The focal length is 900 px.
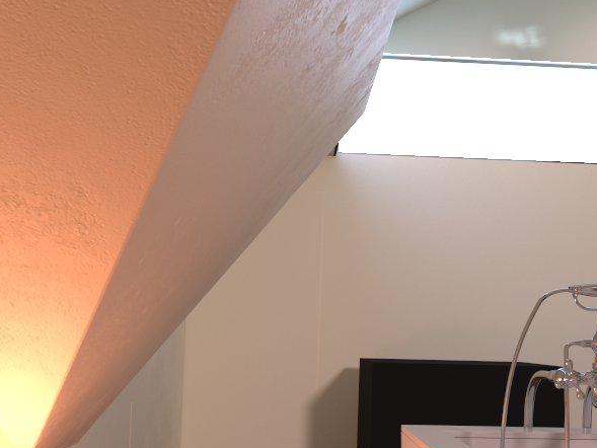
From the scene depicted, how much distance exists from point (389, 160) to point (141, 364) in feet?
9.57

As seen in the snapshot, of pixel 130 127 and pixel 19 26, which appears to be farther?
pixel 130 127

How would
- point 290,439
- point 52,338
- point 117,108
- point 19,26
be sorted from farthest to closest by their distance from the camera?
point 290,439, point 52,338, point 117,108, point 19,26

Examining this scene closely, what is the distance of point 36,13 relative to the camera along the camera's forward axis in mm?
1015

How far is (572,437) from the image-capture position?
2.11 meters

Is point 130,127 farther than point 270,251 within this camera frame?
No

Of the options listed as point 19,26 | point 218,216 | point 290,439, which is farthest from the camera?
point 290,439

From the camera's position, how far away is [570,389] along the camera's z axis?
5.00 m

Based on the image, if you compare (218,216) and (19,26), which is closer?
(19,26)

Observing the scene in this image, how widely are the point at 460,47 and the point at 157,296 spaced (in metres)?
3.79

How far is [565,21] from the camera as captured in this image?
533cm

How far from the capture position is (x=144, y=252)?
1499mm

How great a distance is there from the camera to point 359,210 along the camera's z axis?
16.8ft

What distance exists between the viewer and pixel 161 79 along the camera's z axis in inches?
42.6

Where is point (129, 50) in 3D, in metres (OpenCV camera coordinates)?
(-0.19, -0.19, 1.05)

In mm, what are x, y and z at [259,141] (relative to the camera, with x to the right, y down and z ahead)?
(-68, -148, 1653)

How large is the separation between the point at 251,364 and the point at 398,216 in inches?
46.5

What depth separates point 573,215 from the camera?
5134mm

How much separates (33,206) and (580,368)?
14.1ft

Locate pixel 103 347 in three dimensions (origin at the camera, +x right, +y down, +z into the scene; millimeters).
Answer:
(-389, 248, 1816)

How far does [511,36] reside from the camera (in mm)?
5313

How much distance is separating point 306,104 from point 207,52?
756 millimetres

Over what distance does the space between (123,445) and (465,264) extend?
2481 mm
